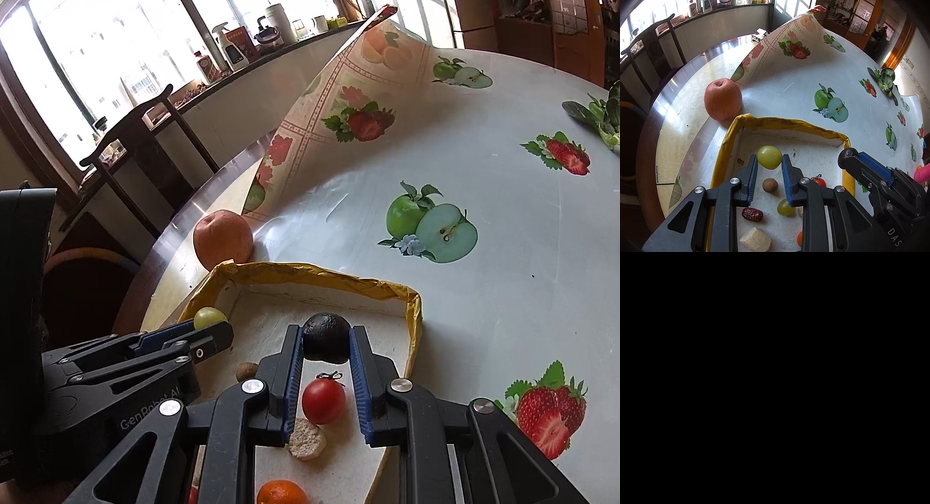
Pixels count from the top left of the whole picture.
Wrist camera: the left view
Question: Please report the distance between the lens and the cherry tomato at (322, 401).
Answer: 161 mm

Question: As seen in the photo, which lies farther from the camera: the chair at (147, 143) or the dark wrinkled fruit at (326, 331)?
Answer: The chair

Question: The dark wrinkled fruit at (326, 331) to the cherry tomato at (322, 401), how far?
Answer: 75 mm

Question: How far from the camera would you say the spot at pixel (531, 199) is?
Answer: 195 mm

